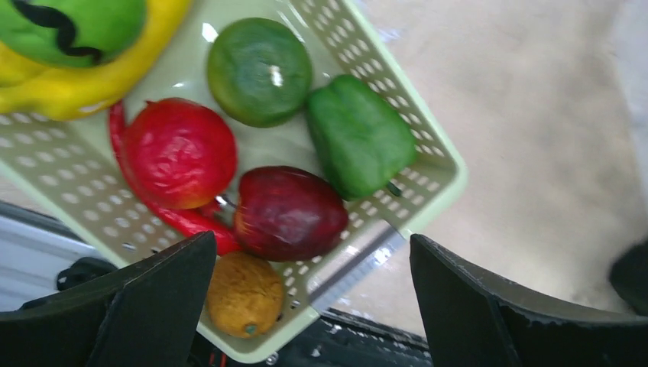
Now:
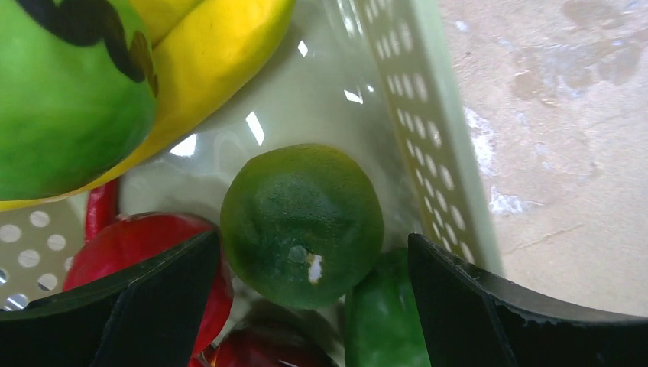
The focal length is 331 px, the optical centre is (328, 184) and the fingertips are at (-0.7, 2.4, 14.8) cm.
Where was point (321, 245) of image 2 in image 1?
[274, 58]
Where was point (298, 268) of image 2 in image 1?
[265, 80]
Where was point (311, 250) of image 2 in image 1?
[269, 63]
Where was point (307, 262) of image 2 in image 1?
[269, 73]
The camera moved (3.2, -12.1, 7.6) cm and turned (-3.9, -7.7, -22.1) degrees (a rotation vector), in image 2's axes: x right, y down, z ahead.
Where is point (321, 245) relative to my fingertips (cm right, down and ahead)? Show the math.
Same point in image 1: (274, 58)
Lens distortion: small
With the camera's turn undone = (274, 58) rotated by (3.9, 7.7, 22.1) degrees = (374, 29)
Shift in y = 29 - 245 = -216 px
Pixels from centre = 29 - 184 = -155 px
Depth = (focal length · move down - pixels from centre · move ahead) / shift = (331 · (-12.1) - (-155) · 7.6) / (-216) = (-4005.1 - (-1178)) / (-216) = -2827.1 / (-216) = 13.1 cm
Right of the camera = (x - centre x) · depth / focal length = (321 - 328) · 13.1 / 331 = -0.3 cm
Down from the camera = (y - centre y) · depth / focal length = (245 - 184) · 13.1 / 331 = 2.4 cm
From the fingertips = (right, down, depth) - fingertips = (-0.3, 2.4, 13.1) - (-0.7, 2.4, 14.8) = (0.4, 0.0, -1.7) cm
Is that point where the fingertips would close? maybe
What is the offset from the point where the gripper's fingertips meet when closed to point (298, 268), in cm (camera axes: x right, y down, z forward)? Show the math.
Same point in image 1: (265, 80)
Lens distortion: small
With the camera's turn undone = (265, 80) rotated by (3.9, 7.7, 22.1) degrees = (357, 48)
Shift in y = 48 - 268 = -220 px
Pixels from centre = 48 - 184 = -136 px
Depth = (focal length · move down - pixels from centre · move ahead) / shift = (331 · (-12.1) - (-136) · 7.6) / (-220) = (-4005.1 - (-1033.6)) / (-220) = -2971.5 / (-220) = 13.5 cm
Right of the camera = (x - centre x) · depth / focal length = (298 - 328) · 13.5 / 331 = -1.2 cm
Down from the camera = (y - centre y) · depth / focal length = (268 - 184) · 13.5 / 331 = 3.4 cm
From the fingertips = (right, down, depth) - fingertips = (-1.2, 3.4, 13.5) - (-0.7, 2.4, 14.8) = (-0.5, 1.0, -1.3) cm
Is that point where the fingertips would close? yes
